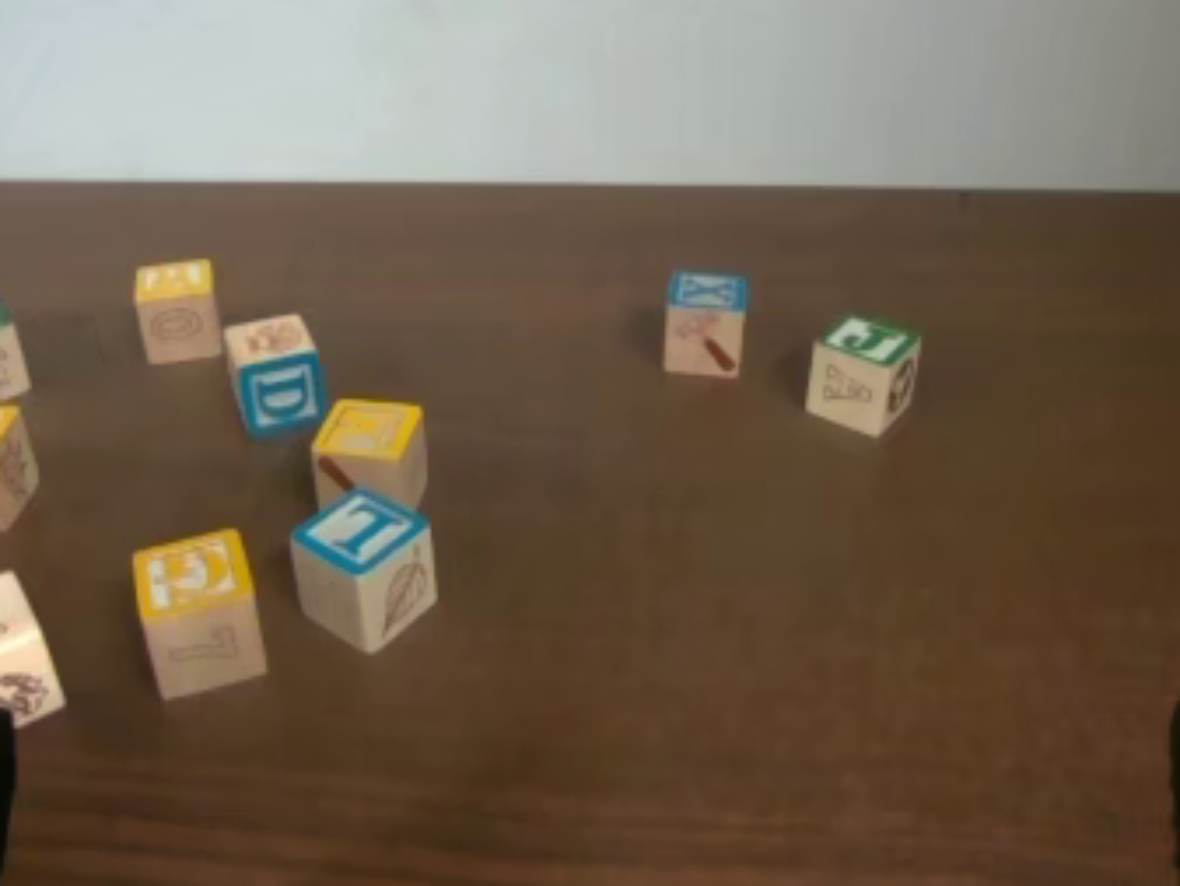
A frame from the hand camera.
| real length of the cube at 197,586 | 41mm |
